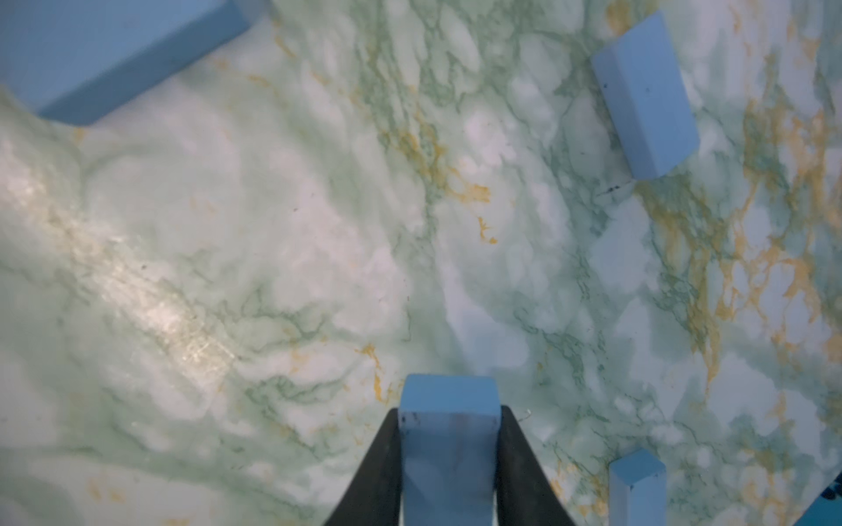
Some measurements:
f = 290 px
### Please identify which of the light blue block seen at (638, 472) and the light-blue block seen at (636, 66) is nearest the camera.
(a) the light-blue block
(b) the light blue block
(a)

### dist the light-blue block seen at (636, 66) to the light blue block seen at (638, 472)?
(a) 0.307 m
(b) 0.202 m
(b)

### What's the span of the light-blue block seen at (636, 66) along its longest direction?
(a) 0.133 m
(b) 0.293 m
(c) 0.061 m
(c)

